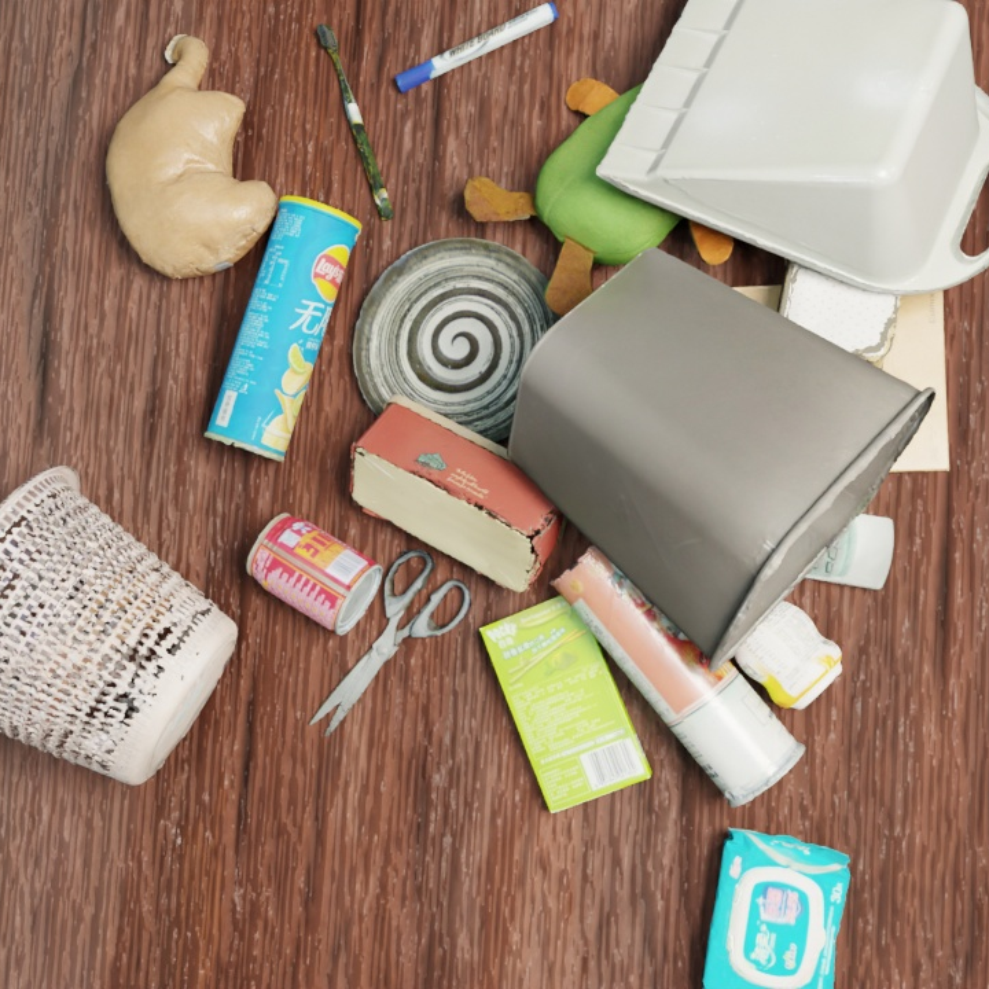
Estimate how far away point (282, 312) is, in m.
1.015
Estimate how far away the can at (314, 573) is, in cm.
102.8
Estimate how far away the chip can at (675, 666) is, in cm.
94.8
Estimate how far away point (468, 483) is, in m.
0.946
